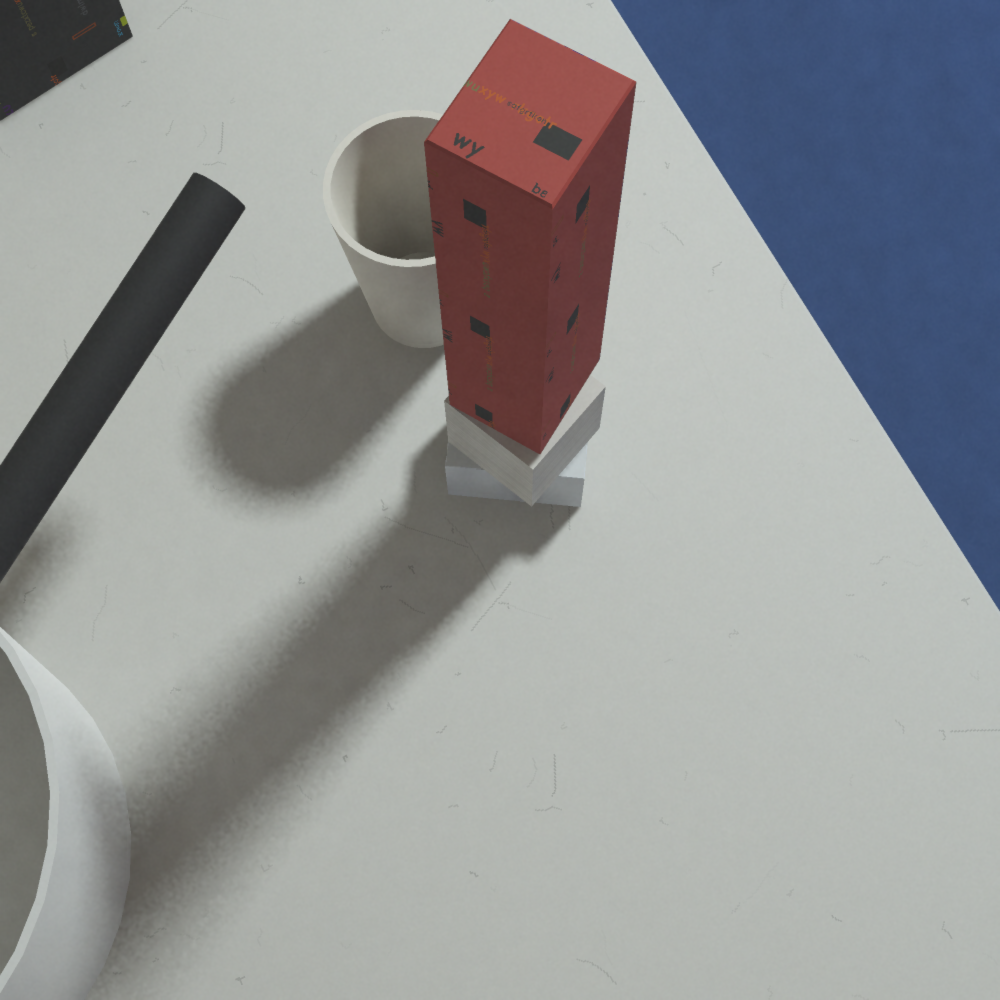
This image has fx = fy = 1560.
[request] How much is the distance from the point at [606, 203] to the box at [527, 228] in inches?
[reply] That's roughly 1.9 in.
[request] Which one is less deep in the scene, the box at [527, 228] or the point at [566, 383]?
[reply] The box at [527, 228] is closest.
[request] What depth would a depth sensor at the camera report for the point at [447, 141] in inches?
[reply] The depth is 16.3 in.
